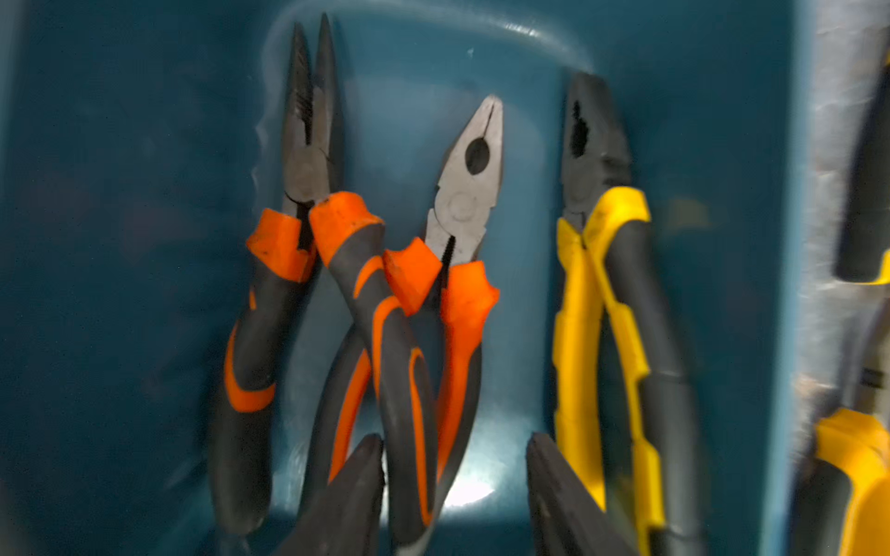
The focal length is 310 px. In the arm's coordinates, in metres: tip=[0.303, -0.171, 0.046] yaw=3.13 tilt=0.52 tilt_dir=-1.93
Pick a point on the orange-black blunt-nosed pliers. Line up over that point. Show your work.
Orange-black blunt-nosed pliers: at (464, 192)
Spot straight below the gripper: (441, 428)
Offset right in the image ≈ 0.008 m
Offset up in the image ≈ 0.078 m
Image right, in the arm's axes = (cos(yaw), sin(yaw)) = (cos(3.13), sin(3.13)) = (-1.000, 0.012)
Image up, in the arm's axes = (-sin(yaw), cos(yaw)) = (-0.012, -1.000)
Move = offset right × image right + offset up × image up = 0.008 × (-1.000, 0.012) + 0.078 × (-0.012, -1.000) = (-0.009, -0.078) m
Target = tip + move = (0.303, -0.171) + (-0.009, -0.078) = (0.294, -0.249) m
Length of the move = √((-0.009)² + (-0.078)²) = 0.079 m
Lined up before the move (within 0.02 m)? 0.079 ≥ 0.02, so no
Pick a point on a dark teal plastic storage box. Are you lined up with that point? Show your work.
Dark teal plastic storage box: at (144, 192)
Spot straight below the gripper: (441, 428)
Offset right in the image ≈ -0.074 m
Offset up in the image ≈ 0.068 m
Image right, in the arm's axes = (cos(yaw), sin(yaw)) = (cos(3.13), sin(3.13)) = (-1.000, 0.012)
Image up, in the arm's axes = (-sin(yaw), cos(yaw)) = (-0.012, -1.000)
Move = offset right × image right + offset up × image up = -0.074 × (-1.000, 0.012) + 0.068 × (-0.012, -1.000) = (0.073, -0.069) m
Target = tip + move = (0.303, -0.171) + (0.073, -0.069) = (0.376, -0.240) m
Length of the move = √(0.073² + (-0.069)²) = 0.100 m
Lined up (within 0.02 m)? 0.100 ≥ 0.02, so no
